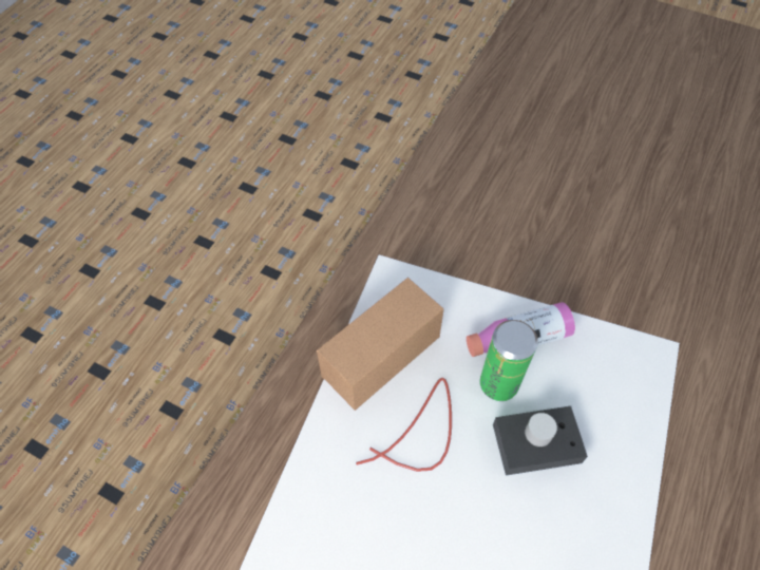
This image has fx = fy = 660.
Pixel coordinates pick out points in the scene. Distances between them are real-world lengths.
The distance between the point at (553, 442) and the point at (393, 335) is 9.4 inches.
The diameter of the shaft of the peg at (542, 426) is 1.3 inches.
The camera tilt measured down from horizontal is 58 degrees.
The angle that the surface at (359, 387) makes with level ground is 89 degrees.
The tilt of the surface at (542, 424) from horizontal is 0 degrees.
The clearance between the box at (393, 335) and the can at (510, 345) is 3.0 inches.
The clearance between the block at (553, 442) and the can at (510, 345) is 1.1 inches.
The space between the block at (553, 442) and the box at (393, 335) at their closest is 5.3 inches.
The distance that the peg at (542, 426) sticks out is 1.0 inches.
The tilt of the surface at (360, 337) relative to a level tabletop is 0 degrees.
